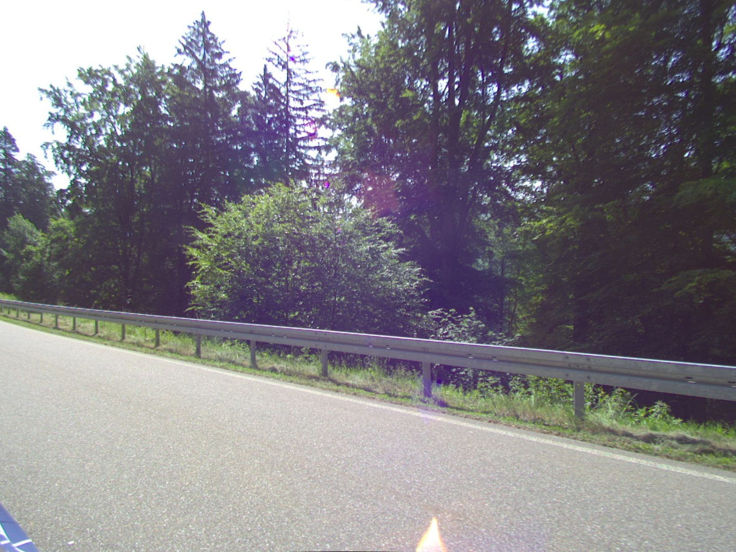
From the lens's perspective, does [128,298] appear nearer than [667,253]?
No

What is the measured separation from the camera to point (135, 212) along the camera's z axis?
44.1 metres

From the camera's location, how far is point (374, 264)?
16284 millimetres

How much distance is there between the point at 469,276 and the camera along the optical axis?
90.4 ft

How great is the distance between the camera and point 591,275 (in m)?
15.8

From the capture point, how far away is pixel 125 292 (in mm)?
43346

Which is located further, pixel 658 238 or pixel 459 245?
pixel 459 245

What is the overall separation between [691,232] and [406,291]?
888cm

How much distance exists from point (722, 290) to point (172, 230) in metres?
40.2

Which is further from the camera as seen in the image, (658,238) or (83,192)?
(83,192)

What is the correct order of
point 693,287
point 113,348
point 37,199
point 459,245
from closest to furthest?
point 693,287 → point 113,348 → point 459,245 → point 37,199

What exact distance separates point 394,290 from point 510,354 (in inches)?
207

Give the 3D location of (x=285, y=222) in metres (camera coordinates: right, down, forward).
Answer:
(-2.89, -1.81, 15.99)

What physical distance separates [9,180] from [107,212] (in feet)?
174

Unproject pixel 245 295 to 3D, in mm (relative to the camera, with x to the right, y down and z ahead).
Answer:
(-4499, 705, 16675)

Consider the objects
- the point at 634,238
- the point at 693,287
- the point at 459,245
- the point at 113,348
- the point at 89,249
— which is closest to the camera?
the point at 693,287

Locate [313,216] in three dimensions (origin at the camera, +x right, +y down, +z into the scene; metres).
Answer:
(-2.11, -2.21, 17.41)

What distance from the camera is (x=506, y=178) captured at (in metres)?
21.2

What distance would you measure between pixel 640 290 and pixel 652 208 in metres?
2.30

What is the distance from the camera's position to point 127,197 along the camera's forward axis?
4517 centimetres

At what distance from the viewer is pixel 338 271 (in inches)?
661

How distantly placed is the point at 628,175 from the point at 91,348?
15806 millimetres

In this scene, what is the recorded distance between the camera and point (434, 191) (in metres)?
25.0
